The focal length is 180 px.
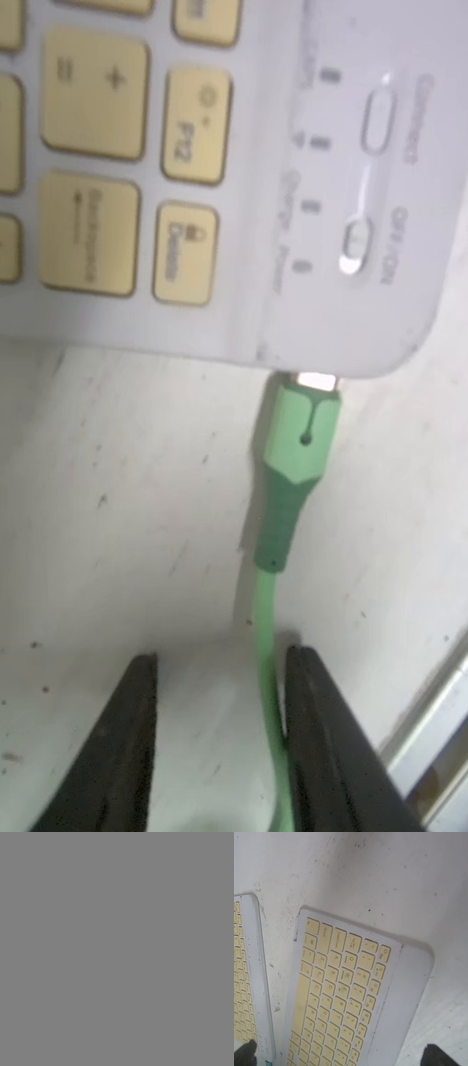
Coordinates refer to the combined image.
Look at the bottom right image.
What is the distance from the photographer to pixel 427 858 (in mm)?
149

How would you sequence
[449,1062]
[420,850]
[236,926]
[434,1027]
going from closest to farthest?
[449,1062], [420,850], [434,1027], [236,926]

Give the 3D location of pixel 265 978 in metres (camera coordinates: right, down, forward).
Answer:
(-0.130, 0.042, 0.262)

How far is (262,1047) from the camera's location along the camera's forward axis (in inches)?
11.62

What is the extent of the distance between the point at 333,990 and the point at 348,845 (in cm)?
14.2

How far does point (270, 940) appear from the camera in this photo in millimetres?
244

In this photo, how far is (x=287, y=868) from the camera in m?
0.210

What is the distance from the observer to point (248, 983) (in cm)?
28.2

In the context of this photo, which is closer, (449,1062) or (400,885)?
(449,1062)

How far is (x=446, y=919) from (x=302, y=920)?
0.476 ft

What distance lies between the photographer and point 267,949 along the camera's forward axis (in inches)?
9.91

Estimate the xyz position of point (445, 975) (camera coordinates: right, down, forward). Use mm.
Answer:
(78, 21, 158)

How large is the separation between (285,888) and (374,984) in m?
0.149

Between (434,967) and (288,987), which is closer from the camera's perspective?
(434,967)

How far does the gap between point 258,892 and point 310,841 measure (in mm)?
102

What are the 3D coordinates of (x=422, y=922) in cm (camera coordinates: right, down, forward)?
(5.9, -2.1, 15.8)

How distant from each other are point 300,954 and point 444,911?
0.516 feet

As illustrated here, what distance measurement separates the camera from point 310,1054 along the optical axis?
246 mm

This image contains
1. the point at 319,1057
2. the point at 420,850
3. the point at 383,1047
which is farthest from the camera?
the point at 319,1057

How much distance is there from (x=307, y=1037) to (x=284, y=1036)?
4.9 centimetres

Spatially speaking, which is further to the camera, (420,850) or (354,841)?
(354,841)

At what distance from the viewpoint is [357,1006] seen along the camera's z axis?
7.78 inches

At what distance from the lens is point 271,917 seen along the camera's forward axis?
235 mm
